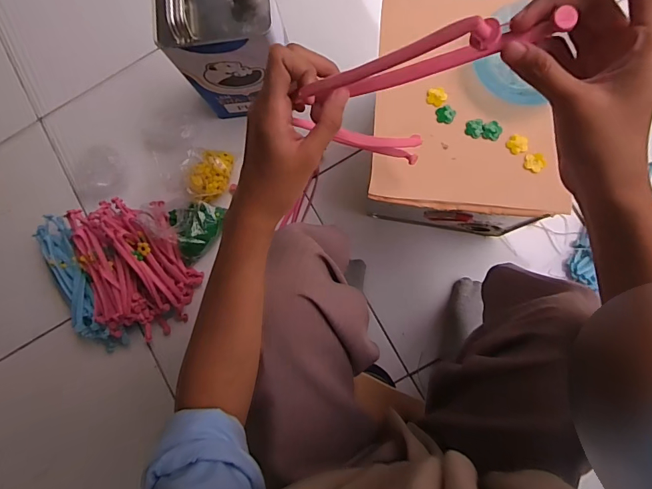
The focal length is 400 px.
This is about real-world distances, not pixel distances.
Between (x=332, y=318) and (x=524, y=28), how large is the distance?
0.258 m

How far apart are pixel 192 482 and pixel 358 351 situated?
19.1 centimetres

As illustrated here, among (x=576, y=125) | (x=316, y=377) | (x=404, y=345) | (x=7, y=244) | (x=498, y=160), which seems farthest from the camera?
(x=7, y=244)

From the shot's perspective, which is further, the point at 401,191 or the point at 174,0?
the point at 174,0

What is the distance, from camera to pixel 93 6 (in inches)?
32.06

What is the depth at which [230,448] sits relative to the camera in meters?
0.313

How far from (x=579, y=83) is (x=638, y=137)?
0.155 feet

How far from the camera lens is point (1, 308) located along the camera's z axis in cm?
106.0

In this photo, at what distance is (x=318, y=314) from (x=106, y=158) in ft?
1.951

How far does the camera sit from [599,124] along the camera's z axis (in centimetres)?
22.2

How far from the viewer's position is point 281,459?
409mm

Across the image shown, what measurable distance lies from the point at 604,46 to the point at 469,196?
0.847 feet

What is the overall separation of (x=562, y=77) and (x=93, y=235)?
694mm

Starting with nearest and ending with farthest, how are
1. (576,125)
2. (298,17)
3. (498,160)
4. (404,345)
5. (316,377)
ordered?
(576,125) → (316,377) → (498,160) → (404,345) → (298,17)

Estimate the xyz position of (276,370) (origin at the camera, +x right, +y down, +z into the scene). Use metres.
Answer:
(-0.045, 0.115, 0.368)

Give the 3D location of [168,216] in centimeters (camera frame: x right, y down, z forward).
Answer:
(-29.5, -5.2, 75.3)

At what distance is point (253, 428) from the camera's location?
38.0 cm

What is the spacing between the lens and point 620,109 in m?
0.219

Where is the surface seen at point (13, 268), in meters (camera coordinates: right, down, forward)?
(-0.819, 0.064, 1.057)

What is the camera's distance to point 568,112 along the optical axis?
0.229 m

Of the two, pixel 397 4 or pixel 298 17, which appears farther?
pixel 298 17

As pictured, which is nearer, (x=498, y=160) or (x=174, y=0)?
(x=498, y=160)

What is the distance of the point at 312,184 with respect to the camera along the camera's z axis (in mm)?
752
